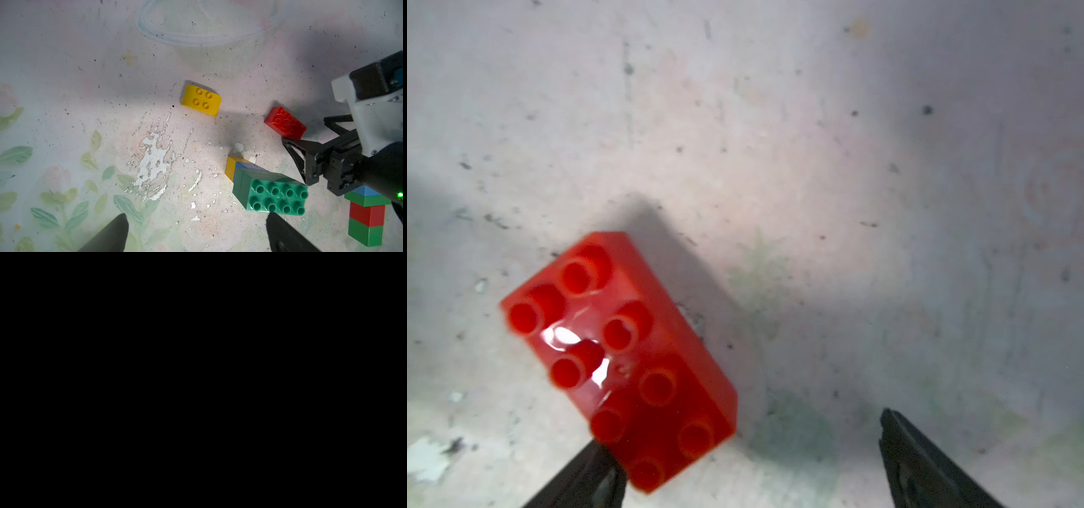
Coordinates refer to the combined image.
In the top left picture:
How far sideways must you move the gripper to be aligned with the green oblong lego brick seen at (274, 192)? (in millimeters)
right: 77 mm

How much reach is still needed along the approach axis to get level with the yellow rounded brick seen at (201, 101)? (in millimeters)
approximately 159 mm

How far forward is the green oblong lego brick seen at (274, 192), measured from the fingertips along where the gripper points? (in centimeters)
approximately 4 cm

